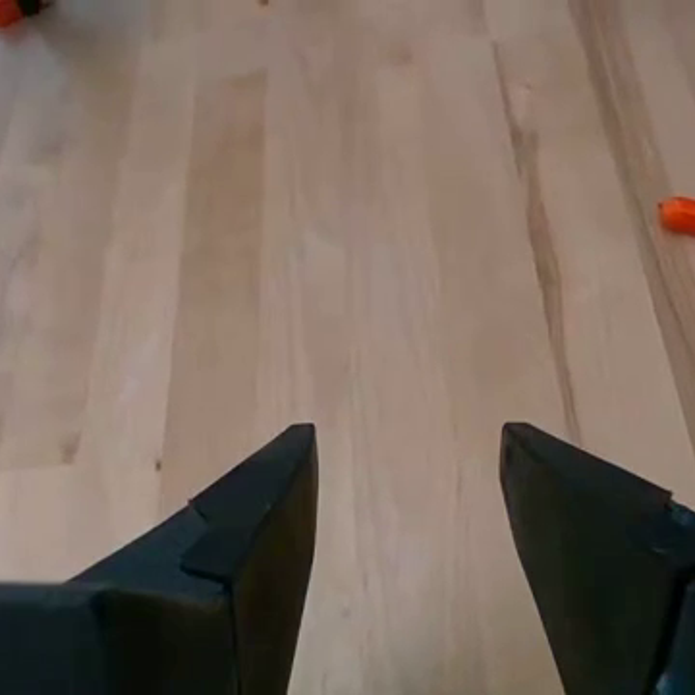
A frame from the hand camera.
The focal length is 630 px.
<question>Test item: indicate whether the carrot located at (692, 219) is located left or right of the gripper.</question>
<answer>right</answer>
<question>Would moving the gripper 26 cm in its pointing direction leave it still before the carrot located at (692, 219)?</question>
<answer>No.</answer>
